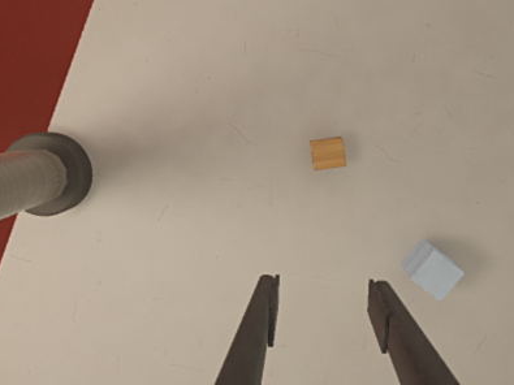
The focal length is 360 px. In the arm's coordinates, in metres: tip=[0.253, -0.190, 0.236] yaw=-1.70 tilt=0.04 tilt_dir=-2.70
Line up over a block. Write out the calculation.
Block: pixel (327, 154)
Spot straight below the gripper: (304, 173)
Gap right in the picture ≈ 0.022 m
Gap up in the picture ≈ 0.025 m
Picture right, in the arm's axes = (cos(yaw), sin(yaw)) = (cos(-1.70), sin(-1.70)) = (-0.129, -0.992)
Picture up, in the arm's axes = (-sin(yaw), cos(yaw)) = (0.992, -0.129)
Move = gap right × picture right + gap up × picture up = 0.022 × (-0.129, -0.992) + 0.025 × (0.992, -0.129) = (0.022, -0.025) m
Goal = tip + move = (0.253, -0.190) + (0.022, -0.025) = (0.275, -0.215) m
Length of the move = √(0.022² + (-0.025)²) = 0.033 m
Lined up already (within 0.02 m)? 0.033 ≥ 0.02, so no
